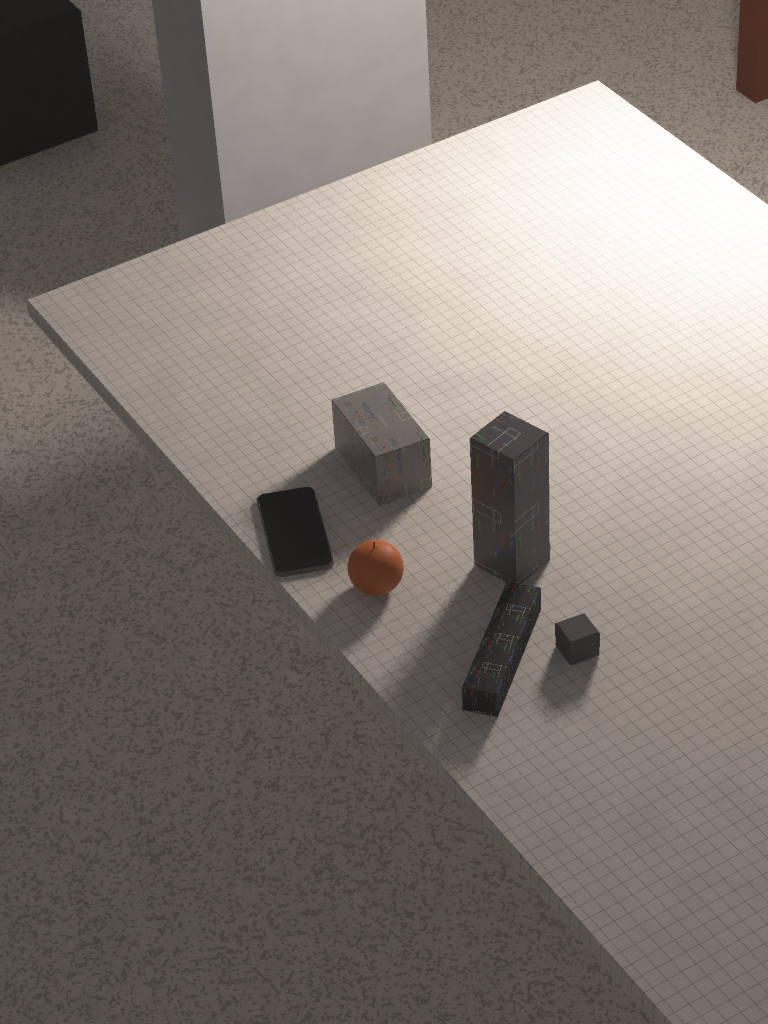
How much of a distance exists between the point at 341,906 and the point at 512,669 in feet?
2.355

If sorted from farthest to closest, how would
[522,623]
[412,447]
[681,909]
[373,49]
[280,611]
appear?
[373,49] > [280,611] > [412,447] > [522,623] > [681,909]

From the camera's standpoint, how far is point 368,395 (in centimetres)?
319.6

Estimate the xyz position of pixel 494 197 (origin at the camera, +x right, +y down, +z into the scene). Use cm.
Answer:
(16.3, -46.3, 366.4)

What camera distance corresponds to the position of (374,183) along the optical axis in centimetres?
370.8

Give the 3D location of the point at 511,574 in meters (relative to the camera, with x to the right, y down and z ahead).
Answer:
(0.155, 0.076, 3.020)

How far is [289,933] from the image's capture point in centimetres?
344.7

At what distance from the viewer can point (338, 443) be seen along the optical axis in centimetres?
322.8

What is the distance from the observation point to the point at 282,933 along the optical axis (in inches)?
135.73

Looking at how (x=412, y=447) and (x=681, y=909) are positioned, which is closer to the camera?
(x=681, y=909)

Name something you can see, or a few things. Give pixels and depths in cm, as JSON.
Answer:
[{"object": "box", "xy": [510, 498], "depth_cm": 293.9}]

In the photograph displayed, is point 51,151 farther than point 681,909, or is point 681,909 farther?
point 51,151

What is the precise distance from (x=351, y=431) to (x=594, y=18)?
7.718 feet

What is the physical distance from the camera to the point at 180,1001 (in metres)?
3.368

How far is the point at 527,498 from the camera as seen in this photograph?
2.956 meters

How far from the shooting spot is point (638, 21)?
17.199 ft

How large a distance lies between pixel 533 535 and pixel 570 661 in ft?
0.573

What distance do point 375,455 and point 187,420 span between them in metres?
0.325
